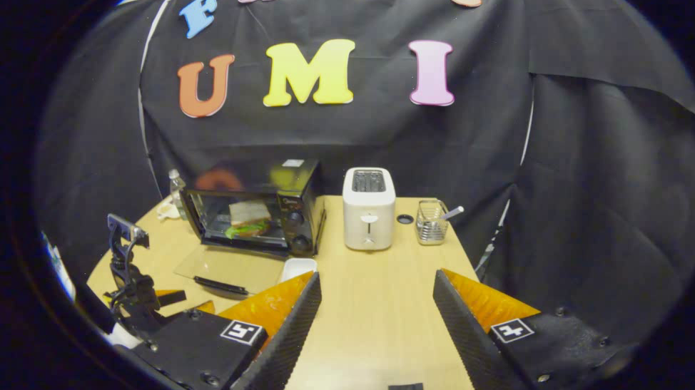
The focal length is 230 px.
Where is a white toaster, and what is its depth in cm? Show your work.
Position in the image: (369, 196)
Endpoints: (343, 208), (394, 208)
Span in the image = 394 - 343 = 51 px
Physical span ≈ 10.8 cm
Depth = focal length · physical span / span in the image = 230 · 10.8 / 51 = 48.7 cm
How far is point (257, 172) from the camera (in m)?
0.504
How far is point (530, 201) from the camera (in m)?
0.724
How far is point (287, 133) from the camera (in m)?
0.803
